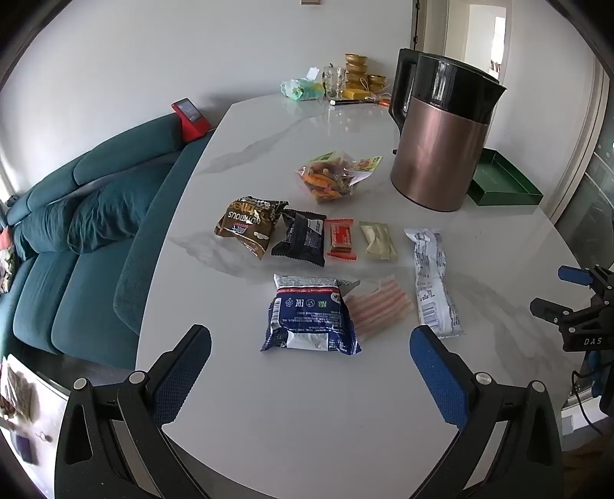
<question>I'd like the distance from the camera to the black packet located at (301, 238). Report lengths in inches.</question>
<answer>10.5 in</answer>
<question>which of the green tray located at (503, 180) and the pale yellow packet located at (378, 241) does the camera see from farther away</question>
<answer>the green tray</answer>
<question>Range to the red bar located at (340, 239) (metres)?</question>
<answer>0.275 m</answer>
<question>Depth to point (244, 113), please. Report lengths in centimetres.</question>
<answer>66.5 cm</answer>
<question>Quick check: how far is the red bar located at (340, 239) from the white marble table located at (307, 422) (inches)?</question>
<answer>7.9 in</answer>
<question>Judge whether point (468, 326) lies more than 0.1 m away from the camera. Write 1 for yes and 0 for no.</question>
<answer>1</answer>
